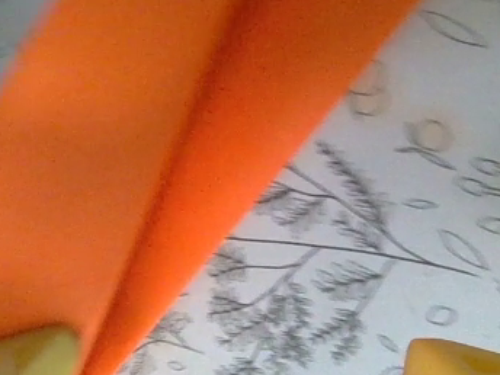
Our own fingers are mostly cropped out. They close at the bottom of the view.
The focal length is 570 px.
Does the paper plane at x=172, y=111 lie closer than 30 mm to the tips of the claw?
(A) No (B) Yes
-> A
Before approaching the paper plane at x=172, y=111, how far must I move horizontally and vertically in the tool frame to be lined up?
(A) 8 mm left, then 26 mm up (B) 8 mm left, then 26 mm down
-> A
